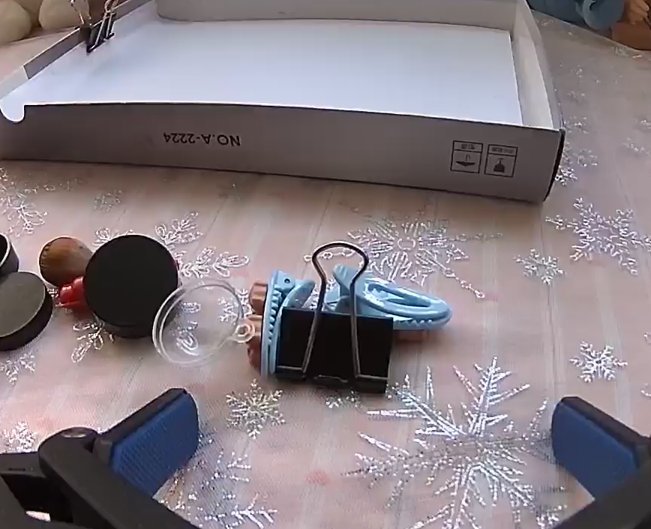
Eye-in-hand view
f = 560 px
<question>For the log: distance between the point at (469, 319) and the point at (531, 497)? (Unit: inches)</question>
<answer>2.6 in</answer>
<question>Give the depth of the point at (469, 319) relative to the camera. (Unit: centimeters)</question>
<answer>18.2 cm</answer>
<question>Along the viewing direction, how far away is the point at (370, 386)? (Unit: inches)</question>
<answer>6.3 in</answer>
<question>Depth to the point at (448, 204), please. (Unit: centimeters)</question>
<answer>22.9 cm</answer>
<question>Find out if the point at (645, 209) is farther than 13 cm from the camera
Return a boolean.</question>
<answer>true</answer>
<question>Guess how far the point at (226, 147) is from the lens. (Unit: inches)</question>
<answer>9.7 in</answer>
